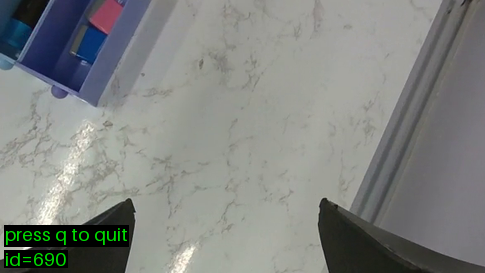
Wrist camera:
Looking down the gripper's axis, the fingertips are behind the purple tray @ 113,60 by 29.6 cm.
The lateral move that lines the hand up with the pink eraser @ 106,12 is 15.4 cm left.
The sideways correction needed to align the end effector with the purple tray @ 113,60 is 14.6 cm left.
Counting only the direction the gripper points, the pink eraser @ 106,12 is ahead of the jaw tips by 34.0 cm.
